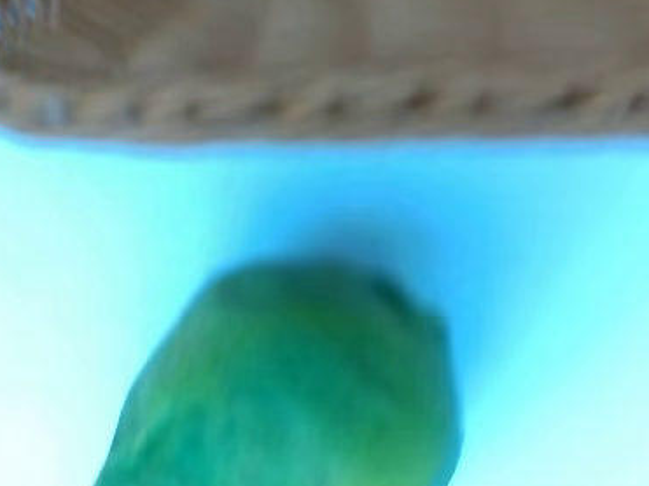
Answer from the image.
(1) gap between jaw tips and the tan basket seen at <312, 91> (m)?
Solution: Roughly 0.073m.
